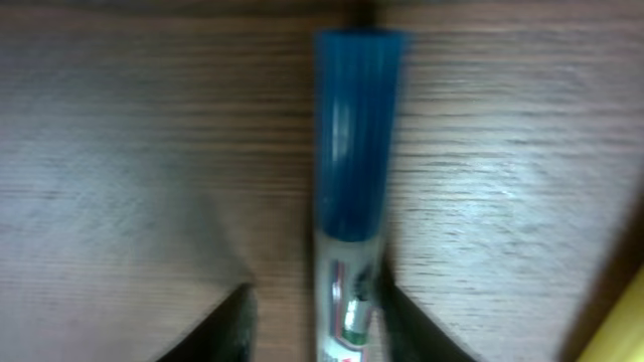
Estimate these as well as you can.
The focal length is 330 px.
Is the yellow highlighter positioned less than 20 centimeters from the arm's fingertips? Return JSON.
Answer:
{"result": true}
